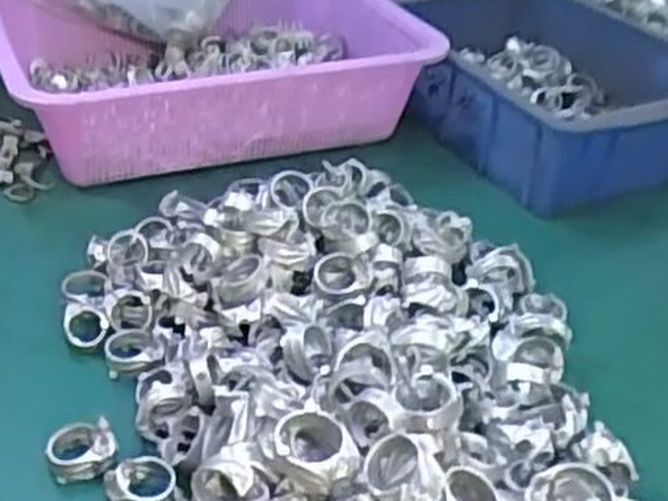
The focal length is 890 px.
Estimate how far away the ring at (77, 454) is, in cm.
39.2
